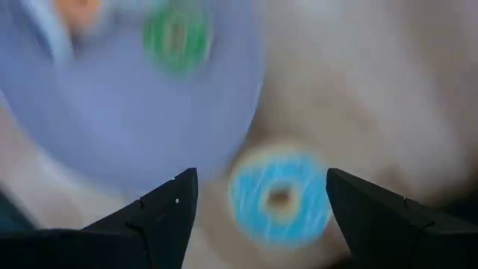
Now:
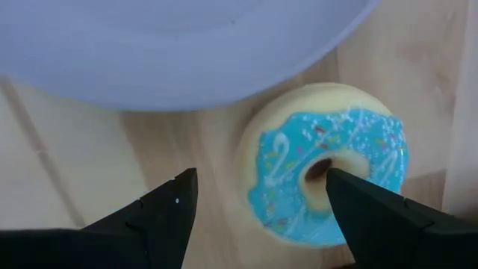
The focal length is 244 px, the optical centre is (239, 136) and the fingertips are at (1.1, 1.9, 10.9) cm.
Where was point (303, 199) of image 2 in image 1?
[266, 215]
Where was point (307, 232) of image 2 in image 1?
[277, 234]
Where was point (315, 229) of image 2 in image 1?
[282, 233]
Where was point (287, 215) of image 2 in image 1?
[260, 226]
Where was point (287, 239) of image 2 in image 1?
[268, 242]
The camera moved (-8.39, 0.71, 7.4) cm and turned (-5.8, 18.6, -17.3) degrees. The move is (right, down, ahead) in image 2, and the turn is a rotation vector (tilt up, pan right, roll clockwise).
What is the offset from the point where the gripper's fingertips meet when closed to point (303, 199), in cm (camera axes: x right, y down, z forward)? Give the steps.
Same point in image 1: (266, 215)
Lens distortion: small
With the camera's turn undone = (266, 215) rotated by (5.8, -18.6, 17.3) degrees = (166, 183)
Disparity in x = 166 - 303 = -137 px
Pixels from centre = 166 - 239 = -73 px
Depth = (focal length * move right - pixels from centre * move ahead) / disparity = (244 * (-8.39) - (-73) * 7.4) / (-137) = (-2047.16 - (-540.2)) / (-137) = -1506.96 / (-137) = 11.0 cm
Right of the camera = (x - centre x) * depth / focal length = (303 - 239) * 11.0 / 244 = 2.9 cm
Down from the camera = (y - centre y) * depth / focal length = (199 - 136) * 11.0 / 244 = 2.8 cm
From the fingertips = (right, down, depth) - fingertips = (2.9, 2.8, 11.0) - (1.1, 1.9, 10.9) = (1.8, 0.9, 0.1) cm
Would the fingertips close on that exact spot? yes
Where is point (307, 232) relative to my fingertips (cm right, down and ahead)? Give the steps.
Same point in image 1: (277, 234)
Lens distortion: small
With the camera's turn undone = (277, 234) rotated by (5.8, -18.6, 17.3) degrees = (171, 203)
Disparity in x = 171 - 307 = -136 px
Pixels from centre = 171 - 239 = -68 px
Depth = (focal length * move right - pixels from centre * move ahead) / disparity = (244 * (-8.39) - (-68) * 7.4) / (-136) = (-2047.16 - (-503.2)) / (-136) = -1543.96 / (-136) = 11.4 cm
Right of the camera = (x - centre x) * depth / focal length = (307 - 239) * 11.4 / 244 = 3.2 cm
Down from the camera = (y - centre y) * depth / focal length = (232 - 136) * 11.4 / 244 = 4.5 cm
From the fingertips = (right, down, depth) - fingertips = (3.2, 4.5, 11.4) - (1.1, 1.9, 10.9) = (2.1, 2.6, 0.5) cm
Would the fingertips close on that exact spot? no
